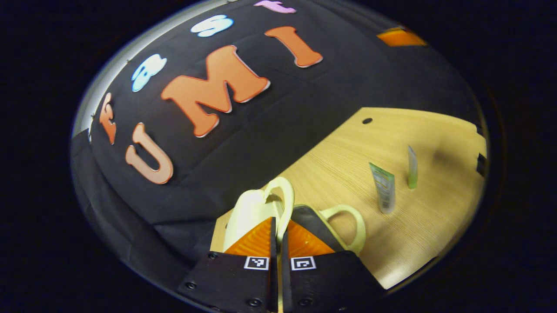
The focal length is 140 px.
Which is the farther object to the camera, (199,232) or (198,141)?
(199,232)

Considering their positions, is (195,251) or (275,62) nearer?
(275,62)

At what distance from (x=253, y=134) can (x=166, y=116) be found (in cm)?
37.6

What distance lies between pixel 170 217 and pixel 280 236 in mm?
875

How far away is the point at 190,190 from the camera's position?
553 mm

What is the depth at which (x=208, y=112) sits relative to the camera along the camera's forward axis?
17.17 inches

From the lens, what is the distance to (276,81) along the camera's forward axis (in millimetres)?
441

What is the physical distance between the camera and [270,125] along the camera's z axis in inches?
20.09

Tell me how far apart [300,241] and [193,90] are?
0.57m

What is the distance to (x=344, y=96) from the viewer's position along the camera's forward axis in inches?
19.52

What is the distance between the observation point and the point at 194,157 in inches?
19.57

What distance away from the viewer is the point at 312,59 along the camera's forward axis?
0.40m

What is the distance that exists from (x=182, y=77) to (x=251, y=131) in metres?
0.38

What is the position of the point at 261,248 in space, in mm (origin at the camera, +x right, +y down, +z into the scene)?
(-11, 66, 74)

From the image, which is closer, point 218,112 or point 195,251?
point 218,112

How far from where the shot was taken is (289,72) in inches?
17.04

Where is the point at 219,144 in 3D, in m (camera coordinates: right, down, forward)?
(-0.225, -0.064, 0.500)

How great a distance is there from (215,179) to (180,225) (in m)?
0.47

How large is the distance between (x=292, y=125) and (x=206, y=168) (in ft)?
1.33

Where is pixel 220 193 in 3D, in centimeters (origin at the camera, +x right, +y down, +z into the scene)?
(-26.5, 18.2, 59.1)

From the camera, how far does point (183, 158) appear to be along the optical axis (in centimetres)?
48.7
